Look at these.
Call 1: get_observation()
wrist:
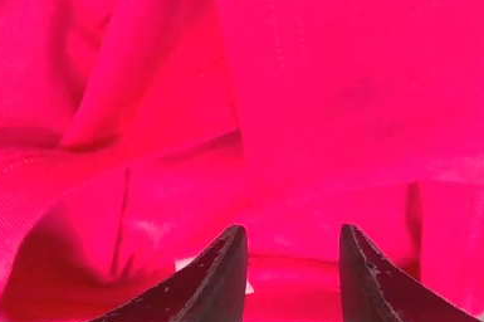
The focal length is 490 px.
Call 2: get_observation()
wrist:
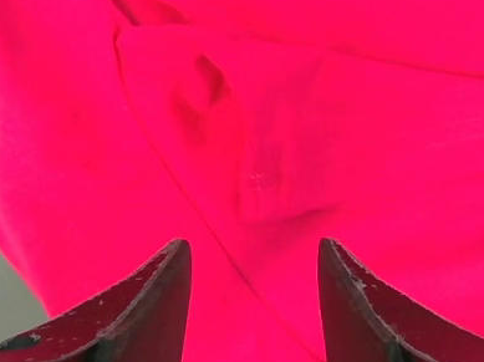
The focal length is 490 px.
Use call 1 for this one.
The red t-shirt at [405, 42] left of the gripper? no
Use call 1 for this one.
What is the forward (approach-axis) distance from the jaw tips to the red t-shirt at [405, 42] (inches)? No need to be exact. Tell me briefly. Around 2 inches forward.
